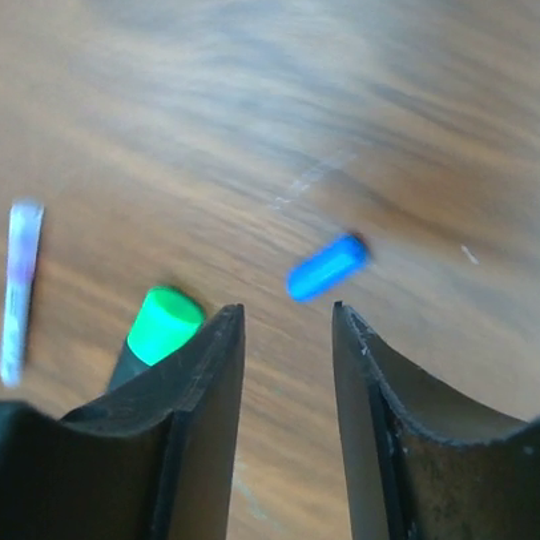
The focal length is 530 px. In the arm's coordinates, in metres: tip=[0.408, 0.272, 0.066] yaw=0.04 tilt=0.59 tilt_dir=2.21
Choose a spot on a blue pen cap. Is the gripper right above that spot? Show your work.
Blue pen cap: pixel (343, 257)
Where the gripper would land: (330, 257)
Gap right in the image ~ 0.005 m
Gap up in the image ~ 0.001 m
Image right, in the arm's axes = (cos(yaw), sin(yaw)) = (cos(0.04), sin(0.04)) = (0.999, 0.040)
Image up, in the arm's axes = (-sin(yaw), cos(yaw)) = (-0.040, 0.999)
Move = gap right * image right + gap up * image up = 0.005 * (0.999, 0.040) + 0.001 * (-0.040, 0.999) = (0.005, 0.001) m
Target = tip + move = (0.408, 0.272) + (0.005, 0.001) = (0.413, 0.273) m
Distance to move = sqrt(0.005**2 + 0.001**2) = 0.005 m
Lined up (within 0.02 m)? 0.005 < 0.02, so yes
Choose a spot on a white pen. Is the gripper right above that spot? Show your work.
White pen: pixel (28, 213)
Where the gripper would land: (330, 257)
Gap right in the image ~ -0.142 m
Gap up in the image ~ -0.001 m
Image right, in the arm's axes = (cos(yaw), sin(yaw)) = (cos(0.04), sin(0.04)) = (0.999, 0.040)
Image up, in the arm's axes = (-sin(yaw), cos(yaw)) = (-0.040, 0.999)
Move = gap right * image right + gap up * image up = -0.142 * (0.999, 0.040) + (-0.001) * (-0.040, 0.999) = (-0.142, -0.007) m
Target = tip + move = (0.408, 0.272) + (-0.142, -0.007) = (0.266, 0.265) m
Distance to move = sqrt((-0.142)**2 + (-0.007)**2) = 0.142 m
Lined up (within 0.02 m)? 0.142 >= 0.02, so no
